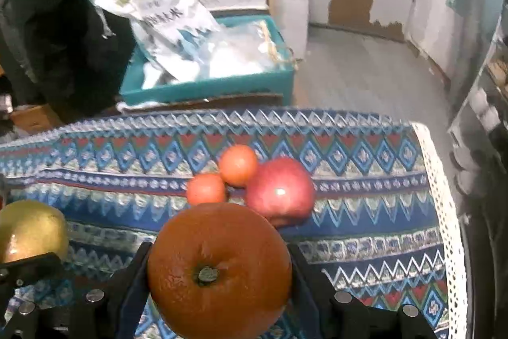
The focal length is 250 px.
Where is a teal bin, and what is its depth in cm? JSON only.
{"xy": [279, 81], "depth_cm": 43.1}
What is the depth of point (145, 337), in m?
0.22
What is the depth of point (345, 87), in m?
0.90
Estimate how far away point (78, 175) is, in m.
0.33
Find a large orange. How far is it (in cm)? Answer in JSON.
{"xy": [219, 265], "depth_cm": 7.9}
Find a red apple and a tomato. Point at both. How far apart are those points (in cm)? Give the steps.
Red apple: pixel (281, 191), depth ≈ 21.7 cm
Tomato: pixel (239, 163), depth ≈ 26.7 cm
Offset in the image plane ≈ 4.5 cm
Depth offset = 26.7 - 21.7 = 5.0 cm
Total distance = sqrt(offset in the image plane^2 + depth offset^2) = sqrt(4.5^2 + 5.0^2) = 6.7 cm
